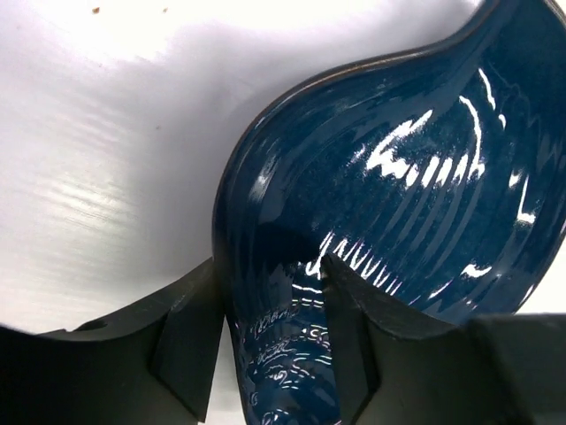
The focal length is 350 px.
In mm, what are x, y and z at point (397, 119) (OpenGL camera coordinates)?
(42, 37, -131)

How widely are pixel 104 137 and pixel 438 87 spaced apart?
12.2 cm

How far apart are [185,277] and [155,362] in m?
0.04

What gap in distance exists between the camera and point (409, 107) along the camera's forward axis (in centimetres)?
13.0

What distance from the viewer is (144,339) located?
0.07m

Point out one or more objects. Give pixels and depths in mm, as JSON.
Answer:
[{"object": "ribbed blue plate", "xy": [408, 203], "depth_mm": 144}]

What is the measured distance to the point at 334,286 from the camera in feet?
0.34

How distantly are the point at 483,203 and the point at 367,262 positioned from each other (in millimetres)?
60

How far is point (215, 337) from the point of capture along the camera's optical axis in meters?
0.12

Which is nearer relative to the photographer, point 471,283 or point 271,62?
point 271,62

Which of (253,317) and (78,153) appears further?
(253,317)

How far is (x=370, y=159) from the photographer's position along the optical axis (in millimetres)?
134

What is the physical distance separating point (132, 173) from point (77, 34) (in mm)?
45

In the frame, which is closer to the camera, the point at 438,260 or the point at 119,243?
the point at 119,243

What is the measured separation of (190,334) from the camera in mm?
94

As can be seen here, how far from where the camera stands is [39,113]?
0.363ft

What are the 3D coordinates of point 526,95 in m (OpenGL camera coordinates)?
(0.099, 0.050, -0.141)

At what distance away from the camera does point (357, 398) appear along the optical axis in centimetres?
7.4
